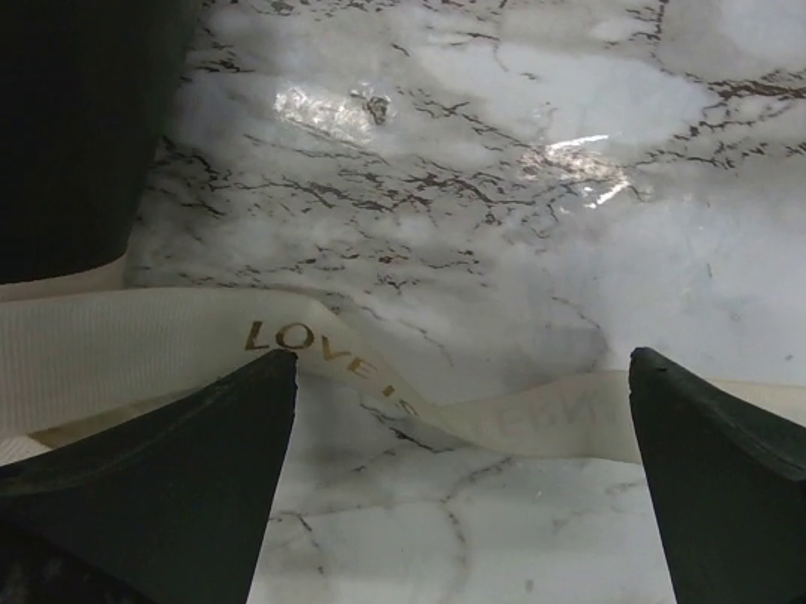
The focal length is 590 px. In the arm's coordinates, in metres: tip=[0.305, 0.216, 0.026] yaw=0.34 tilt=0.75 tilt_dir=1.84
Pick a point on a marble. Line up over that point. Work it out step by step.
Marble: pixel (544, 149)
Where the gripper would land: (458, 352)
Error right in the image ≈ 0.023 m
Error up in the image ≈ 0.054 m
Image right, in the arm's axes = (cos(yaw), sin(yaw)) = (cos(0.34), sin(0.34)) = (0.943, 0.333)
Image up, in the arm's axes = (-sin(yaw), cos(yaw)) = (-0.333, 0.943)
Move = error right × image right + error up × image up = 0.023 × (0.943, 0.333) + 0.054 × (-0.333, 0.943) = (0.004, 0.059) m
Goal = tip + move = (0.305, 0.216) + (0.004, 0.059) = (0.309, 0.275) m
Length of the move = √(0.004² + 0.059²) = 0.059 m
Lined up to begin with (within 0.02 m)? 0.059 ≥ 0.02, so no
